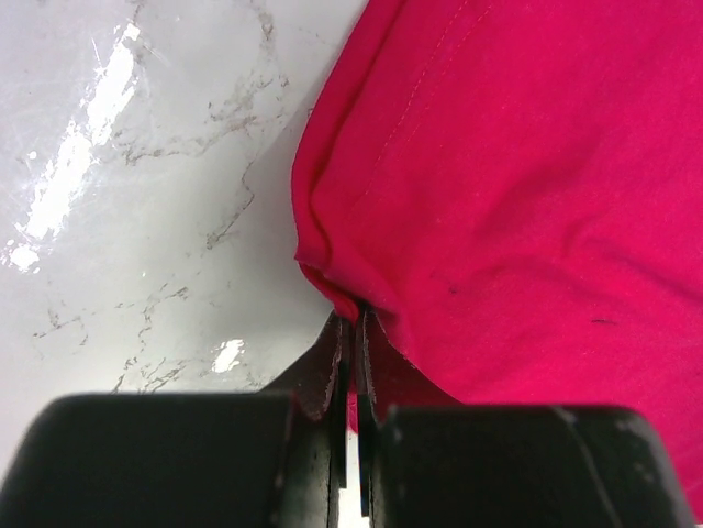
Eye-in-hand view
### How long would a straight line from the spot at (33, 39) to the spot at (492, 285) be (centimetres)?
15.5 centimetres

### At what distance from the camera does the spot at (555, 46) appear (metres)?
0.137 metres

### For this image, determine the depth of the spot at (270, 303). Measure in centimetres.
14.2 centimetres

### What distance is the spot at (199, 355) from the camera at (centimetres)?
14.1 centimetres

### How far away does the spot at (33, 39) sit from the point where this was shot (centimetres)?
9.9 centimetres

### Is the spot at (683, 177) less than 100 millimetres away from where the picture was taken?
no

